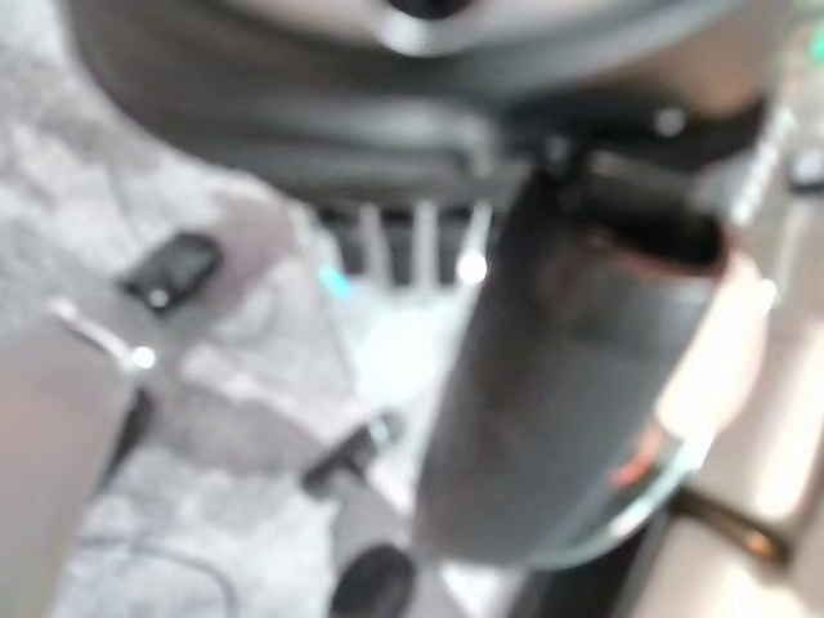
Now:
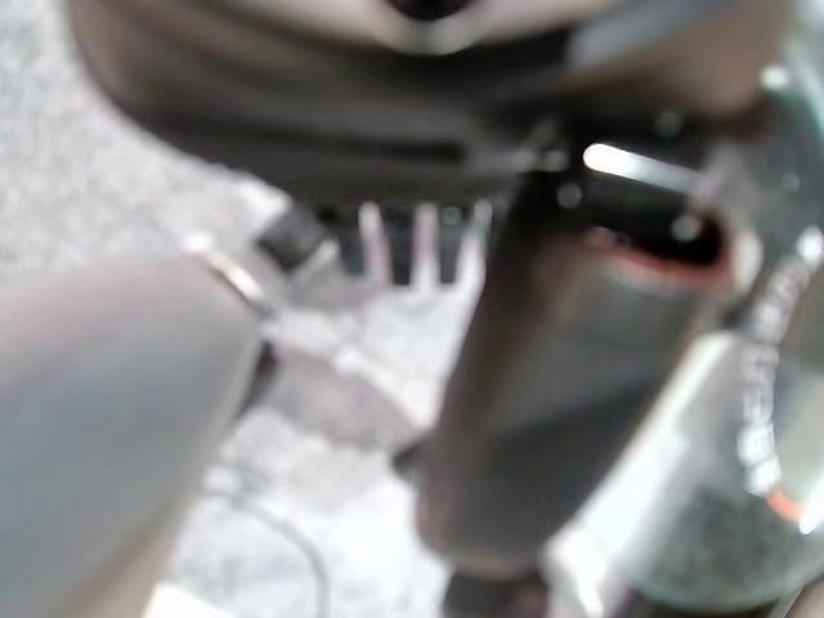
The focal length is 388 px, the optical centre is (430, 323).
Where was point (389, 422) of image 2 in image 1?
[294, 444]
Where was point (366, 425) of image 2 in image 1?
[270, 451]
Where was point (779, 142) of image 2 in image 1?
hidden
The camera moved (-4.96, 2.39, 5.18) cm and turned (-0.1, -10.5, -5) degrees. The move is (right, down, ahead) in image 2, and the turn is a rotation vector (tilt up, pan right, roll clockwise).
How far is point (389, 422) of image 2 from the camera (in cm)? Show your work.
Match in image 1: (294, 444)
Lens distortion: small
Corrected for the turn = (294, 444) rotated by (0.1, 10.5, 5) degrees = (360, 429)
Disparity in x = 360 − 389 = -29 px
Pixels from centre = 360 − 430 = -70 px
Depth = (focal length × move right − pixels from centre × move ahead) / disparity = (388 × (-4.96) − (-70) × 5.18) / (-29) = (-1924.48 − (-362.6)) / (-29) = -1561.88 / (-29) = 53.9 cm
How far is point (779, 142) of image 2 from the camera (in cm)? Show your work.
Match in image 1: hidden, so can't triangulate
Depth ≈ 24.1 cm
